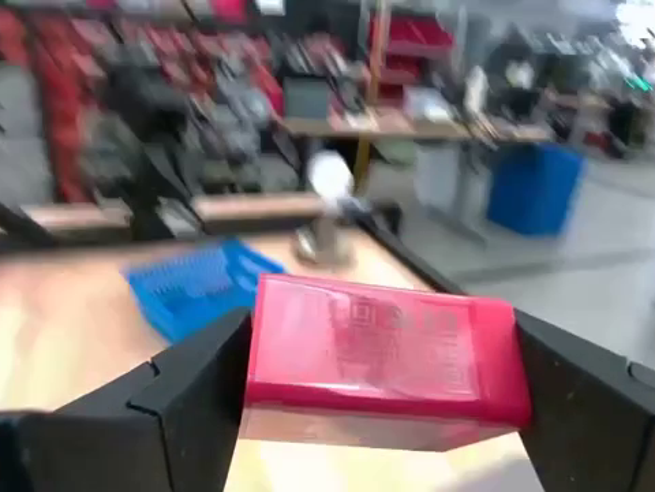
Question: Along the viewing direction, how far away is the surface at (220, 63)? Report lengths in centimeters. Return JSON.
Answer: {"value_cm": 205.0}

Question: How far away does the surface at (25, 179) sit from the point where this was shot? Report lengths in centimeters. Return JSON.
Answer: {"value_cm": 239.5}

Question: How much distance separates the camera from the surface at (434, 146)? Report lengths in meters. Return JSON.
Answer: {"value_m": 3.121}

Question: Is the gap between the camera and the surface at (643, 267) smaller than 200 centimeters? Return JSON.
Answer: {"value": false}

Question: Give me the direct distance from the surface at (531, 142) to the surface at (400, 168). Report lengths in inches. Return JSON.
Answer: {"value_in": 48.8}

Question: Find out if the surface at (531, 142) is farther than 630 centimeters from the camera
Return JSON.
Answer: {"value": false}

